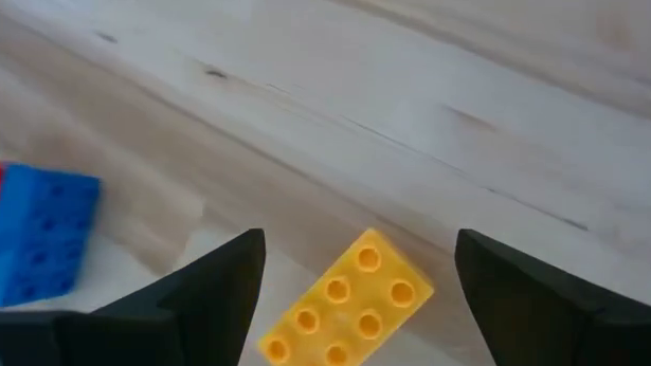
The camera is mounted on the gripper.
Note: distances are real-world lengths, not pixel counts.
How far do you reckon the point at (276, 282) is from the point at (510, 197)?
10.4 centimetres
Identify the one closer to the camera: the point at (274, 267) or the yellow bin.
No yellow bin in view
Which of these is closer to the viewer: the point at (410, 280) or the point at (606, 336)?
The point at (606, 336)
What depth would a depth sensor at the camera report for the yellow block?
12.4 centimetres
